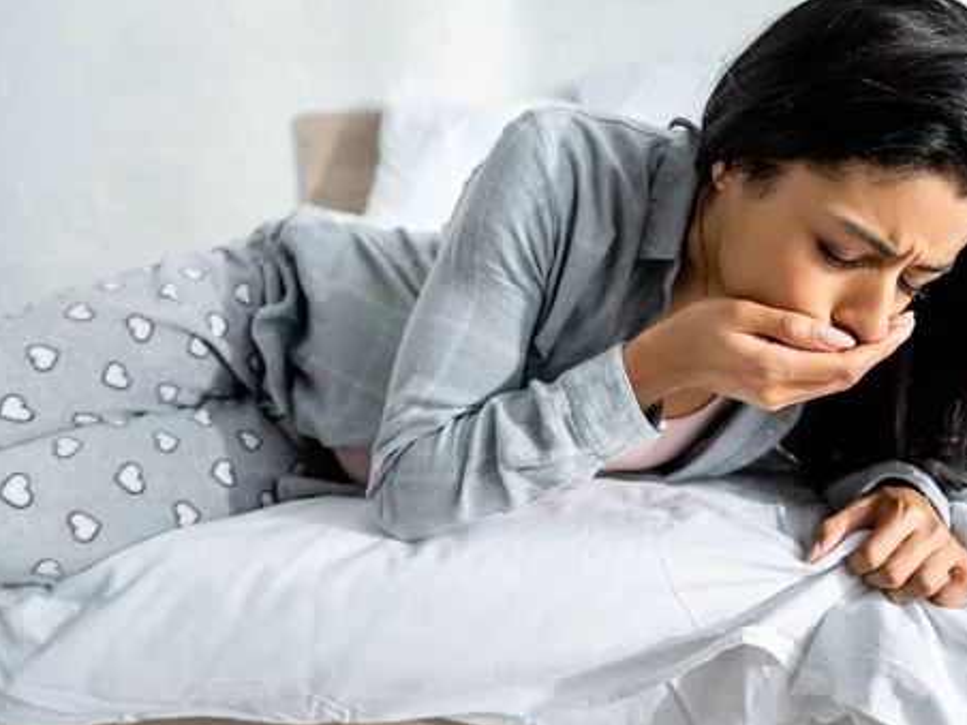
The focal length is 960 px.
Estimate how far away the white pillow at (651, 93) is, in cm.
176.2
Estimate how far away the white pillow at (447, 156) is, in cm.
176.0
